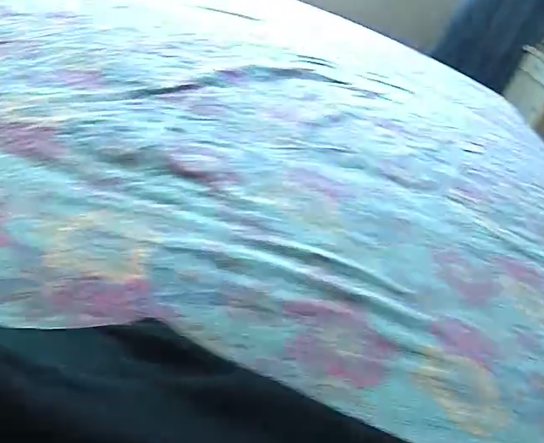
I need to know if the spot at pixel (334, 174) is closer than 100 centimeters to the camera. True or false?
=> True.
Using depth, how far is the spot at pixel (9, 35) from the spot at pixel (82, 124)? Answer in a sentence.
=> The spot at pixel (9, 35) and the spot at pixel (82, 124) sit about 26.5 centimeters from each other.
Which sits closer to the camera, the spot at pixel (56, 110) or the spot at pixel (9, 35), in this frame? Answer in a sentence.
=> Of the spot at pixel (56, 110) and the spot at pixel (9, 35), the lower depth value goes to the spot at pixel (56, 110).
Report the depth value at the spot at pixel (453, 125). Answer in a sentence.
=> The spot at pixel (453, 125) sits 87.8 centimeters from the camera.
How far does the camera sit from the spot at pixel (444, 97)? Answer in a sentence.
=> Seen from the camera, the spot at pixel (444, 97) lies at a depth of 104.3 centimeters.
